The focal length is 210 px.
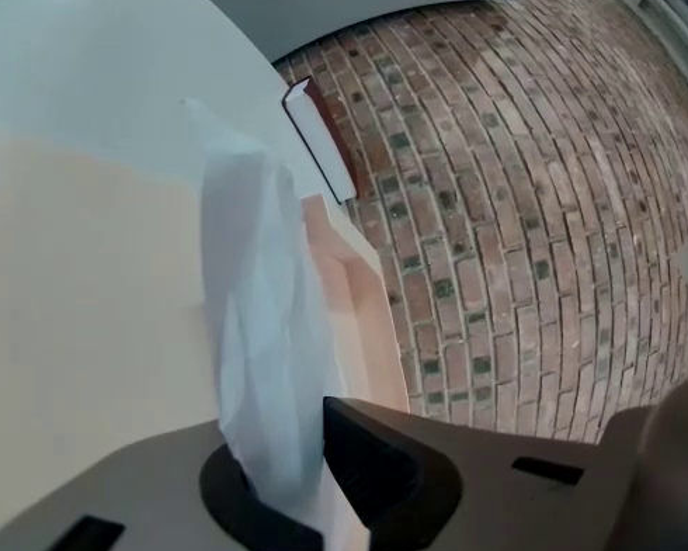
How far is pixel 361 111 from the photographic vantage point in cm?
53.3

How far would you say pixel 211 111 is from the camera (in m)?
0.14

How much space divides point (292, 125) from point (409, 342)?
1.699 ft

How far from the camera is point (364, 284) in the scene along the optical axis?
32.3cm

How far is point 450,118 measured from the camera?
471mm

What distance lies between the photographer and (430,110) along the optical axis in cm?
48.4

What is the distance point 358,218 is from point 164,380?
52.3cm

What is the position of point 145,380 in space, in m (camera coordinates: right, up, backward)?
(-0.081, -0.041, -0.059)

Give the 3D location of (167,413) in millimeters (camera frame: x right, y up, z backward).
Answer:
(-75, -59, -62)

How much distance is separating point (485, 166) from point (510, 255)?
0.718 ft

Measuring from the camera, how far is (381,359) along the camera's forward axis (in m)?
0.31

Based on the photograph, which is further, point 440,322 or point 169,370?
point 440,322

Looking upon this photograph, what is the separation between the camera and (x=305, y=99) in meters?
0.28

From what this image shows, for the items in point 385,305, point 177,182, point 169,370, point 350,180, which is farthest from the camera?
point 350,180

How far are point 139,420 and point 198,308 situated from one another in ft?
0.20

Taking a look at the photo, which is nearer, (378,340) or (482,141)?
(378,340)

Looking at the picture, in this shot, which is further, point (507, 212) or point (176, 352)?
point (507, 212)

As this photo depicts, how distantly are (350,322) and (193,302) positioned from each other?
24.6cm

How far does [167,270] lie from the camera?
0.276 feet

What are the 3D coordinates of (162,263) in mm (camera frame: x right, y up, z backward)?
(-87, 8, -82)

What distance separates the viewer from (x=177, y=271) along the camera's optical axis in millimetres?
89

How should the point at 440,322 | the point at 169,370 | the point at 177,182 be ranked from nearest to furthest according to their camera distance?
the point at 169,370 < the point at 177,182 < the point at 440,322

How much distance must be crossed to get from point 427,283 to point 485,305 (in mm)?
148
